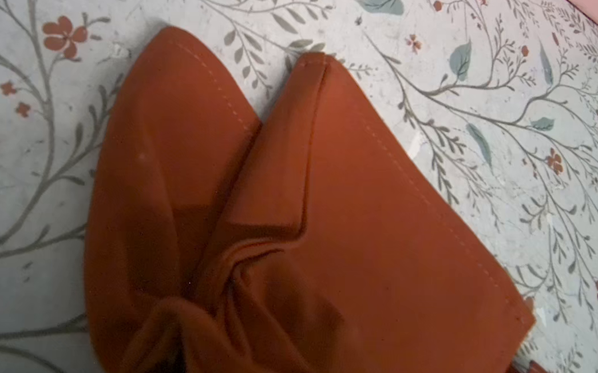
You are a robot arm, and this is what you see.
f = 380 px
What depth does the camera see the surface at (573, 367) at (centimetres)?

~24.0 centimetres

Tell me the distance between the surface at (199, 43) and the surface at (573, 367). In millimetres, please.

~241 millimetres

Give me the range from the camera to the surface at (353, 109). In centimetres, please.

~17.1 centimetres

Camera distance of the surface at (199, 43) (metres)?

~0.128 metres

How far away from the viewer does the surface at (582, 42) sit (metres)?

~0.341 metres

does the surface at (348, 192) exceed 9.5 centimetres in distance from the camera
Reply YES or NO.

YES

